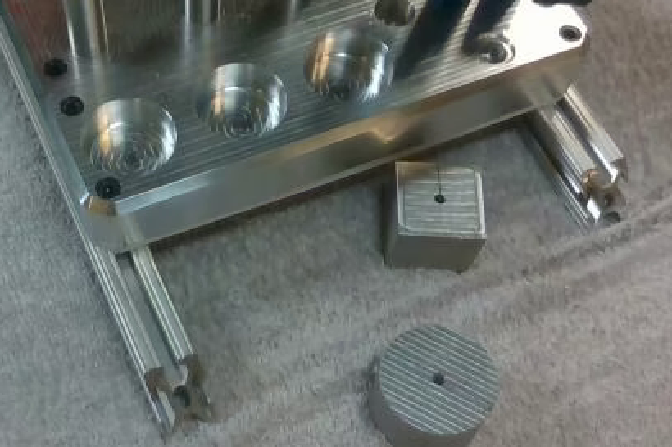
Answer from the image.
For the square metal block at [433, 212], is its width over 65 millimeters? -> no
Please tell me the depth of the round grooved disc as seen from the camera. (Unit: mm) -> That's 408 millimeters.
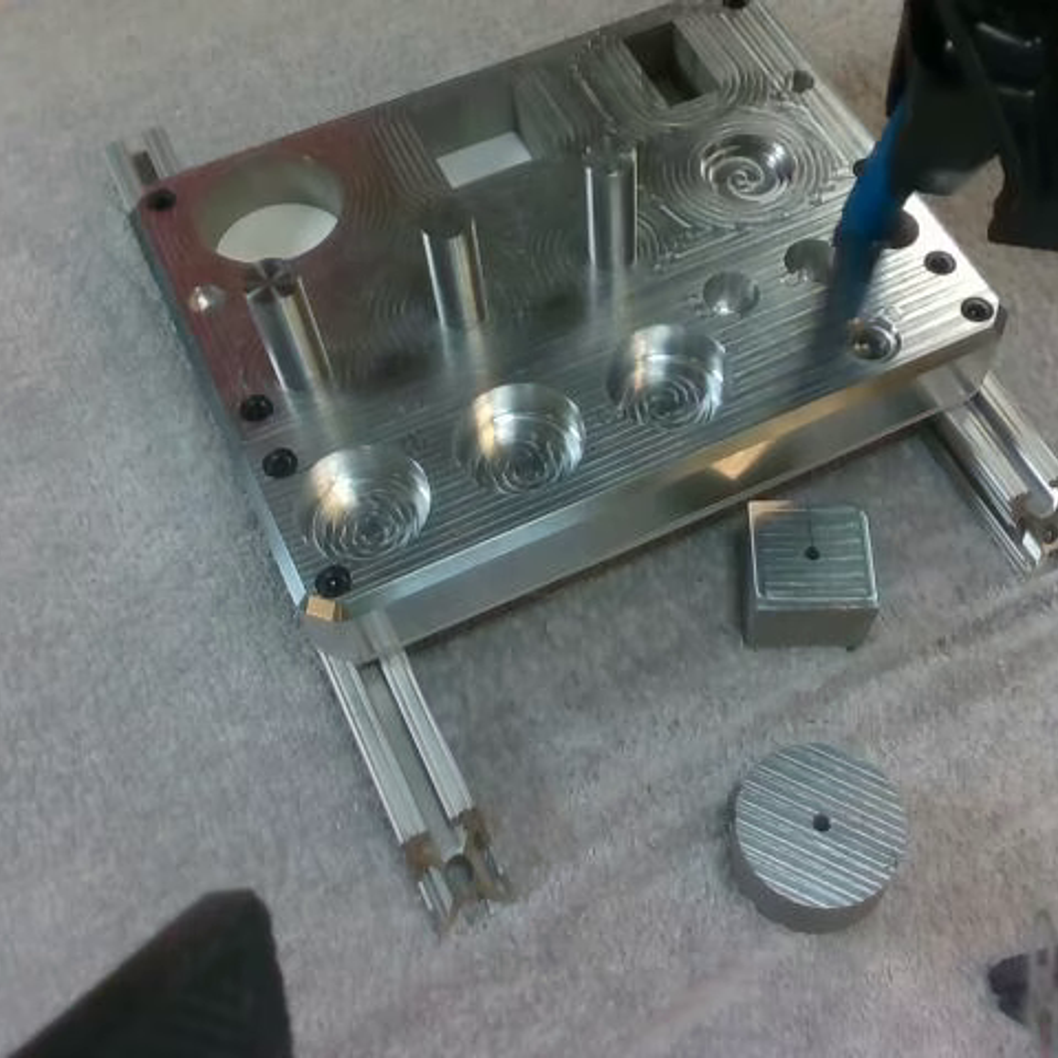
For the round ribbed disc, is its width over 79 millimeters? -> no
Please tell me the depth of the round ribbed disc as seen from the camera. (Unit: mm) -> That's 385 millimeters.
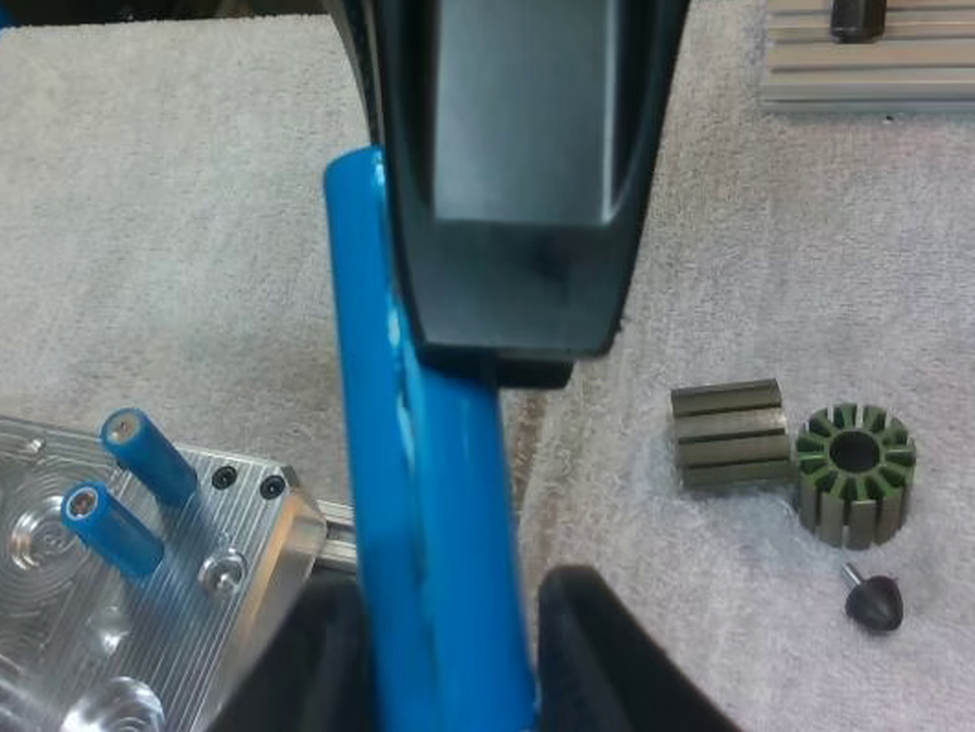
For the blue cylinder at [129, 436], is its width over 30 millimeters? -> no
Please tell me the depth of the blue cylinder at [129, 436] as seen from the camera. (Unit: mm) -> That's 408 millimeters.
